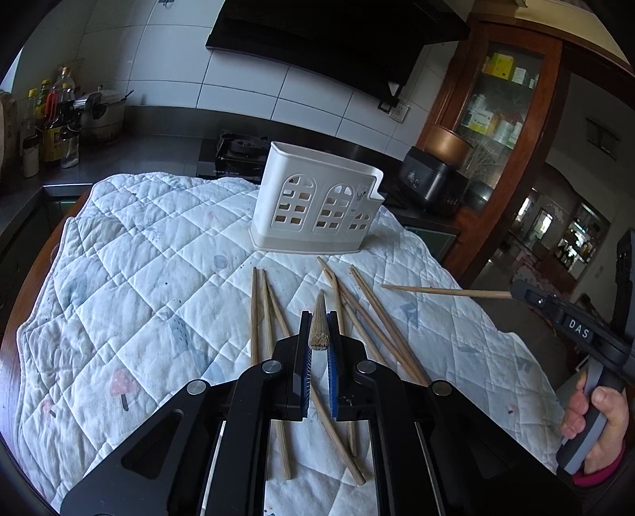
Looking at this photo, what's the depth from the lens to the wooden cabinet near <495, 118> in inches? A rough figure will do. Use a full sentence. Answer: The camera is separated from the wooden cabinet near <495, 118> by 34in.
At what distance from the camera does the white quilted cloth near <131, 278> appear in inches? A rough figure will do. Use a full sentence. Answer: The estimated depth of the white quilted cloth near <131, 278> from the camera is 9in.
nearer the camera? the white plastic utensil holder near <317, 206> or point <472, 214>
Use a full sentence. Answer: Comparing how far the white plastic utensil holder near <317, 206> and point <472, 214> are from the camera, the nearer is the white plastic utensil holder near <317, 206>.
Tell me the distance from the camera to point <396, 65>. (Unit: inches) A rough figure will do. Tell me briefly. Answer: The distance between the lens and point <396, 65> is 33in.
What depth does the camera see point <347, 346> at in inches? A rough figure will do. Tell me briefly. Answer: From the viewpoint of this photo, point <347, 346> is 4in away.
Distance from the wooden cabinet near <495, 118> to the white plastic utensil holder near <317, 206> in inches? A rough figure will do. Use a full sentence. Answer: The straight-line distance between the white plastic utensil holder near <317, 206> and the wooden cabinet near <495, 118> is 49in.
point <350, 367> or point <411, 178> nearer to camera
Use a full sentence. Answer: Comparing point <350, 367> with point <411, 178>, the nearer to the camera is point <350, 367>.
